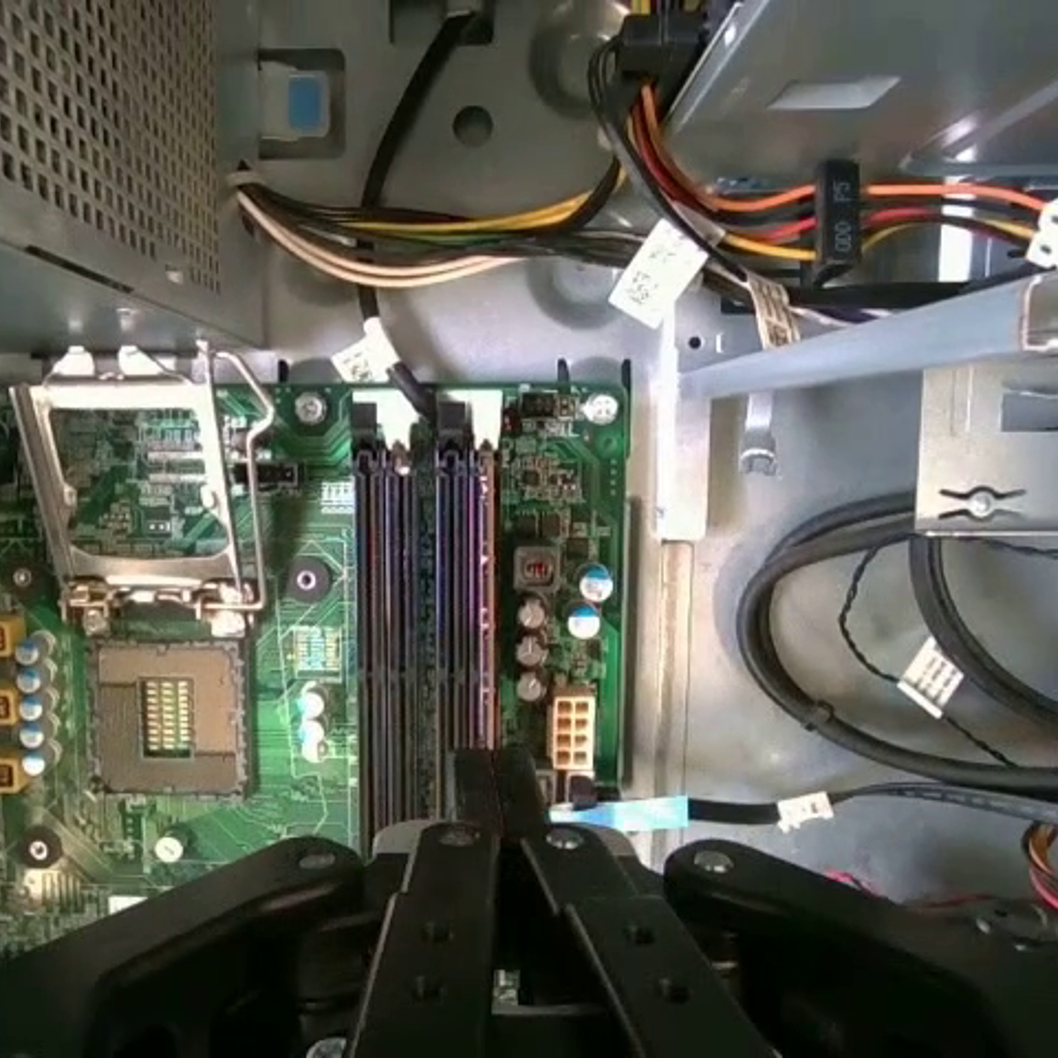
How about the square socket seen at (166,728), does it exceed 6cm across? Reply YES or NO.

NO

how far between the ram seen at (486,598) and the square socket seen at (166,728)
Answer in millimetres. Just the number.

92

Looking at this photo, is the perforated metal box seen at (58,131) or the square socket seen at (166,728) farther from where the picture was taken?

square socket

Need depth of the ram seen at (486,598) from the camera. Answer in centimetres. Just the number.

21.2

